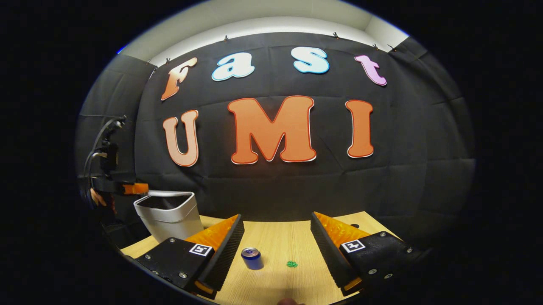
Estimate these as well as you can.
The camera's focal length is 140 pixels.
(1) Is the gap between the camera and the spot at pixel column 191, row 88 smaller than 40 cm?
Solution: no
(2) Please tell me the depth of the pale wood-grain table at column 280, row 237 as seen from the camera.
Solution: about 54.6 cm
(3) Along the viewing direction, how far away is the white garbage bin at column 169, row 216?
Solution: about 27.1 cm
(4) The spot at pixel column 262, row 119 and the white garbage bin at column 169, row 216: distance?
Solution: about 52.4 cm
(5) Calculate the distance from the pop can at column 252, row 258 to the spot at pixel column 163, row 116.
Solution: about 89.2 cm
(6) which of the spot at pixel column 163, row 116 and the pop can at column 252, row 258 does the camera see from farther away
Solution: the spot at pixel column 163, row 116
